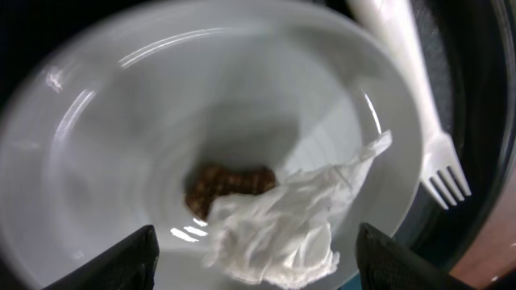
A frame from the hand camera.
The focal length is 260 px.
forward gap from the fingertips along the approach axis to the white plate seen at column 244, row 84	0.04 metres
alignment offset from the gripper axis to the white plate	0.00 metres to the left, then 0.05 metres up
